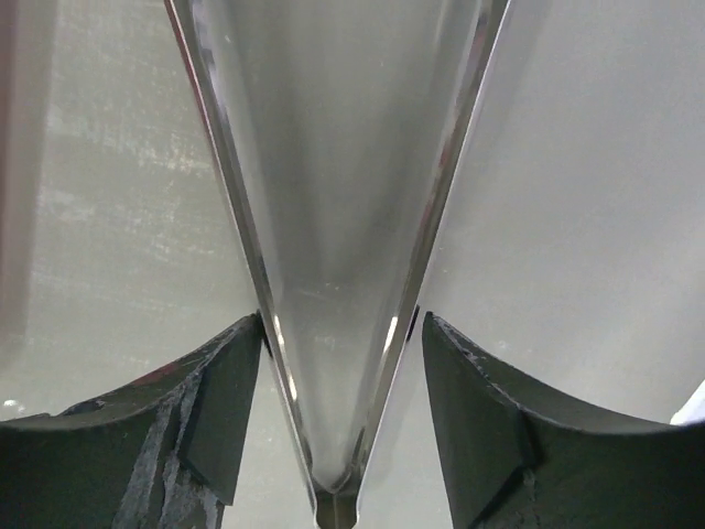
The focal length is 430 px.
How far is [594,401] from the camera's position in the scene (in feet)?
0.654

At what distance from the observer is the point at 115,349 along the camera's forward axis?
164 millimetres

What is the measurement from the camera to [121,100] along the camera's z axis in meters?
0.128

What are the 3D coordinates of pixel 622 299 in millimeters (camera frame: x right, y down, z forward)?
(111, 13, 176)

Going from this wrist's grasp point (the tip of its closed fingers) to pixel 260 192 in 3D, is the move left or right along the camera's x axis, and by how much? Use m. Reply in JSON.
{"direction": "left", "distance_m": 0.027}

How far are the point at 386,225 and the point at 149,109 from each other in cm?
8.4

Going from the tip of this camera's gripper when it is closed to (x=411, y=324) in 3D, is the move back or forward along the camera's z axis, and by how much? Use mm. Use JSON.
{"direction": "forward", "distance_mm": 23}

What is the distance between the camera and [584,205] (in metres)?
0.157

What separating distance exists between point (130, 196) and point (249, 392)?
7.4cm

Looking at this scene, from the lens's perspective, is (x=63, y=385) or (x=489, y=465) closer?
(x=489, y=465)

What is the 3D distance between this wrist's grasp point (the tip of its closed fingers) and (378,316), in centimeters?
2.4

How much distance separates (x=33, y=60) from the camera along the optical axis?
0.398 ft

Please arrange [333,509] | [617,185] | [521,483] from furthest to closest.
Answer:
[333,509]
[617,185]
[521,483]

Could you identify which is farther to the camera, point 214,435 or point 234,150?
point 234,150

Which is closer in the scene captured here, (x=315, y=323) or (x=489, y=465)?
(x=489, y=465)

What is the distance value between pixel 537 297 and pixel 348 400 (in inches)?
3.50

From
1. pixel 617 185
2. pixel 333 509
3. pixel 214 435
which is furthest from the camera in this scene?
pixel 333 509

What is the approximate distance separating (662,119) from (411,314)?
0.362ft

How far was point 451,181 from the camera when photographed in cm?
14.8

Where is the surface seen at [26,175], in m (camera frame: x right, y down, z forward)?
(-0.102, -0.029, 0.134)

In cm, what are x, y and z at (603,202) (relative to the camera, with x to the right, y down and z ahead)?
(9.2, -2.4, 15.7)

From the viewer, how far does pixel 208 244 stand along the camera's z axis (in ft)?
0.491

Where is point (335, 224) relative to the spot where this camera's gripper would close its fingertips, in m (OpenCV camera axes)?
(-0.002, -0.035, 0.002)

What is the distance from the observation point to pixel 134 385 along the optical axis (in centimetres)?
8.7

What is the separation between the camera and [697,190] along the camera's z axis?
0.519 feet

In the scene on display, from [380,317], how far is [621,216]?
98 millimetres
